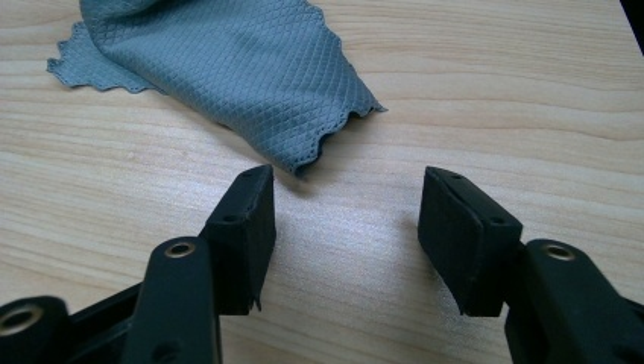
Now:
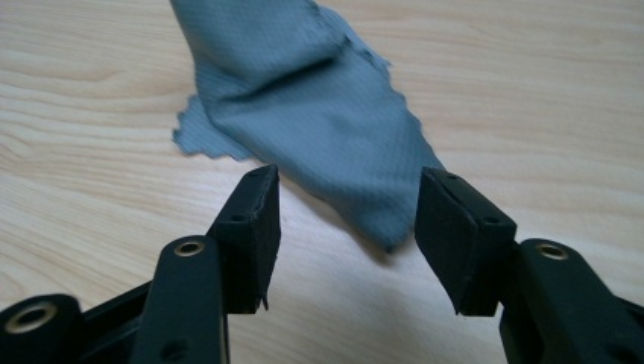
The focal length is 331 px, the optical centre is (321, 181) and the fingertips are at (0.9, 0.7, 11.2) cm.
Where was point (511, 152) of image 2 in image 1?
[441, 72]
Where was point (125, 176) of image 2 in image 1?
out of view
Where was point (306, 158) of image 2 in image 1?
[203, 78]
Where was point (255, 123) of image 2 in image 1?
[149, 46]
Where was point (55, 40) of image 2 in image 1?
out of view
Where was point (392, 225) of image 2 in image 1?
[300, 143]
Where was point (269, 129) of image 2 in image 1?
[164, 51]
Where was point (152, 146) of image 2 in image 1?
[26, 80]
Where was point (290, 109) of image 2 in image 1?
[190, 29]
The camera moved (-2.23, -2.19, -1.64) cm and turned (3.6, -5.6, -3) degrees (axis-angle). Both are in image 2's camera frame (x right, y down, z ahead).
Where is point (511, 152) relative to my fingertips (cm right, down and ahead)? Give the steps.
In image 1: (441, 72)
Lens distortion: small
With the camera's turn undone = (441, 72) rotated by (-3.6, 5.6, 3) degrees = (482, 98)
Shift in y = 98 - 152 = -54 px
Pixels from centre = 98 - 181 = -83 px
Depth = (focal length * move down - pixels from centre * move ahead) / shift = (331 * (-2.19) - (-83) * (-1.64)) / (-54) = (-724.89 - 136.12) / (-54) = -861.01 / (-54) = 15.9 cm
Right of the camera = (x - centre x) * depth / focal length = (511 - 321) * 15.9 / 331 = 9.1 cm
Down from the camera = (y - centre y) * depth / focal length = (152 - 181) * 15.9 / 331 = -1.4 cm
Offset = (right, down, depth) - fingertips = (9.1, -1.4, 15.9) - (0.9, 0.7, 11.2) = (8.2, -2.1, 4.7) cm
Between the fingers? no
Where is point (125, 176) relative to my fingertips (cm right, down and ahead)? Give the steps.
In image 1: out of view, so can't triangulate
Depth by eye: about 16.3 cm
Right of the camera = (x - centre x) * depth / focal length = (125 - 321) * 16.3 / 331 = -9.7 cm
Down from the camera = (y - centre y) * depth / focal length = (176 - 181) * 16.3 / 331 = -0.2 cm
Offset = (right, down, depth) - fingertips = (-9.7, -0.2, 16.3) - (0.9, 0.7, 11.2) = (-10.6, -0.9, 5.1) cm
Between the fingers? no
